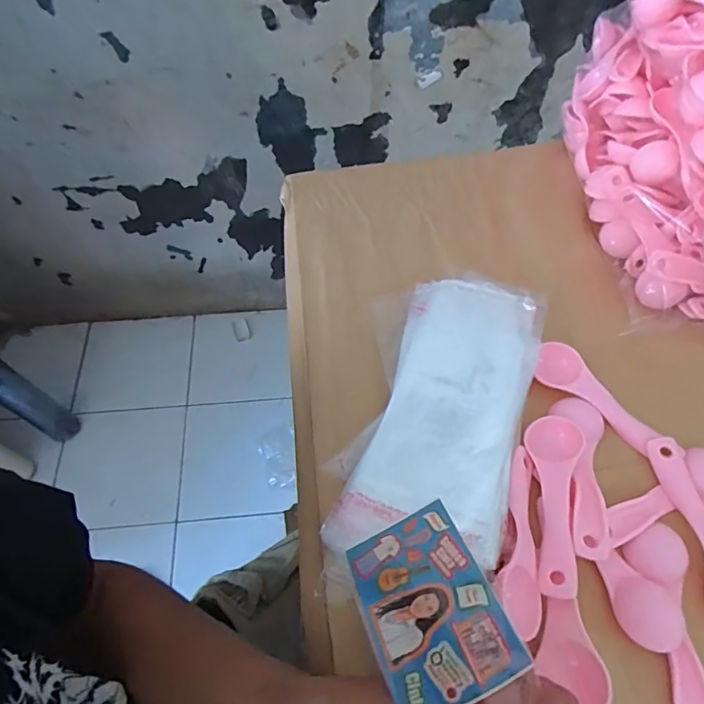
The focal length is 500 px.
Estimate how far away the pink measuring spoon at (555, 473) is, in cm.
30.0
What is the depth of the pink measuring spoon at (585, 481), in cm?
31.1
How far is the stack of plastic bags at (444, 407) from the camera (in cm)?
33.3
